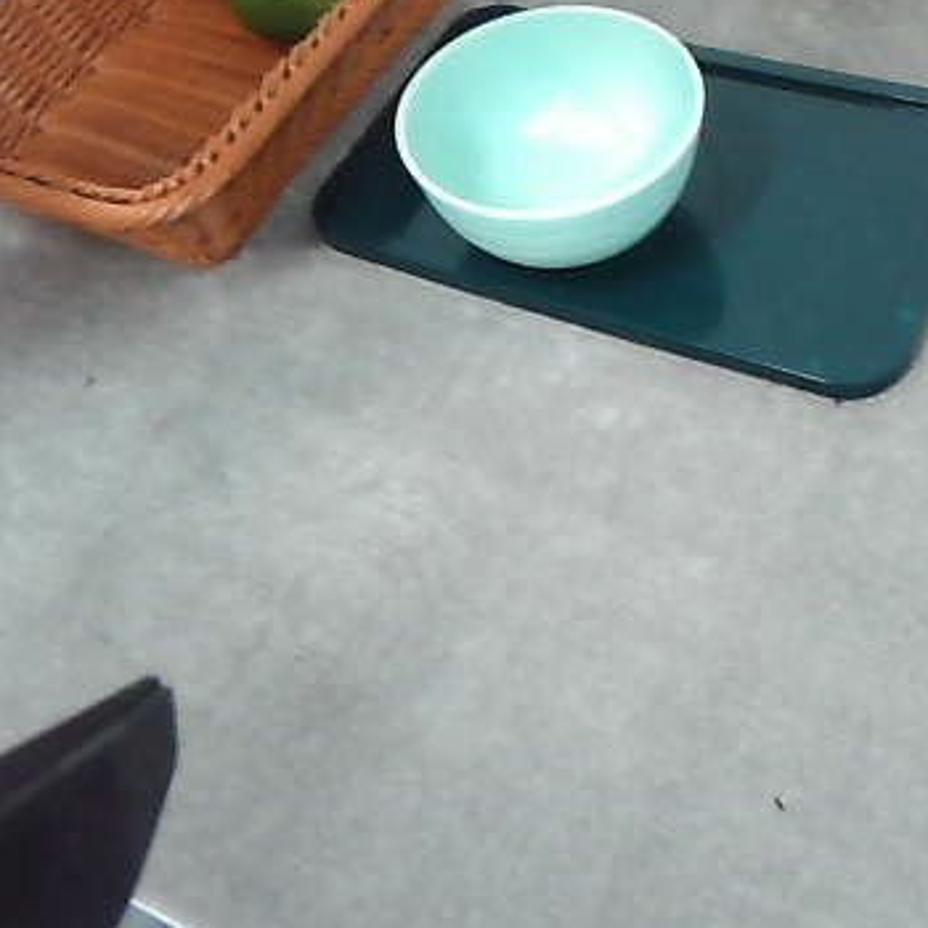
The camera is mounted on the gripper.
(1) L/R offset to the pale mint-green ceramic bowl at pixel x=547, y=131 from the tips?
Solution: left: 2.8 centimeters
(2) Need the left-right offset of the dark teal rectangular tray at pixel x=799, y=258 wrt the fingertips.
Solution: right: 7.4 centimeters
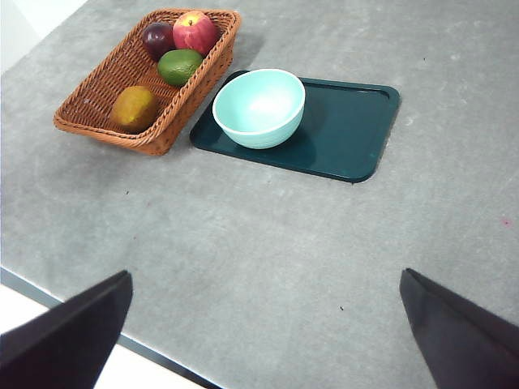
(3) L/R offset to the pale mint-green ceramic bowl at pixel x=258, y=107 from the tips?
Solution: left: 1.1 centimeters
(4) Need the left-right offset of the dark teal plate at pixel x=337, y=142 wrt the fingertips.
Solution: right: 9.2 centimeters
